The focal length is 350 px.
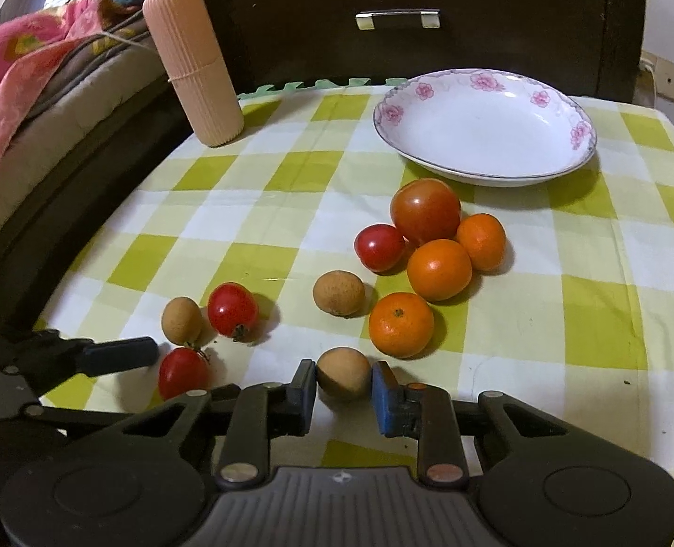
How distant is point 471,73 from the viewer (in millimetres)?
289

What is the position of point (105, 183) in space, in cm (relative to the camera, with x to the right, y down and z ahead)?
(-26.8, -10.7, 33.1)

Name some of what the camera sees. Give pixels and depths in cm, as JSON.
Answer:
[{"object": "small brown longan", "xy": [342, 373], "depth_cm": 13.6}, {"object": "empty flowered dish", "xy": [484, 127], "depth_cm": 27.0}, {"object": "checked tablecloth", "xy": [254, 225], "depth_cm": 26.1}, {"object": "tall pink ribbed container", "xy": [193, 63], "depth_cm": 27.4}, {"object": "big tomato", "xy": [425, 211], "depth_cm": 18.8}]

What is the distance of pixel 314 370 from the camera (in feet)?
0.44

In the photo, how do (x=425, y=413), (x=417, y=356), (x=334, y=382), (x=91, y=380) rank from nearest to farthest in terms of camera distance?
(x=425, y=413) → (x=334, y=382) → (x=417, y=356) → (x=91, y=380)

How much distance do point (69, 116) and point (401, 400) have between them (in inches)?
15.89

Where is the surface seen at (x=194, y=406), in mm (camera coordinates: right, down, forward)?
(-37, 34, 81)

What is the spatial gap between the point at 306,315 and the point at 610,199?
241 mm

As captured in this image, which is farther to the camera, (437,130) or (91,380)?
(437,130)

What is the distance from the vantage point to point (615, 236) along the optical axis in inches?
7.22

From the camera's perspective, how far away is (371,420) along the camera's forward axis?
0.16 metres

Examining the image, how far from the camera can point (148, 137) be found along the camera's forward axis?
381mm

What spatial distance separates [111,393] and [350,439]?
0.540 ft

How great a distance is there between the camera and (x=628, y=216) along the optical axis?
189 millimetres

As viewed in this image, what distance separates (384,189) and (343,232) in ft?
0.17

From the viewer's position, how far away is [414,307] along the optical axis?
0.542ft

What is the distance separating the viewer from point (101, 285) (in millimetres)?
256

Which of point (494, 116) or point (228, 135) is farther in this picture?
point (228, 135)
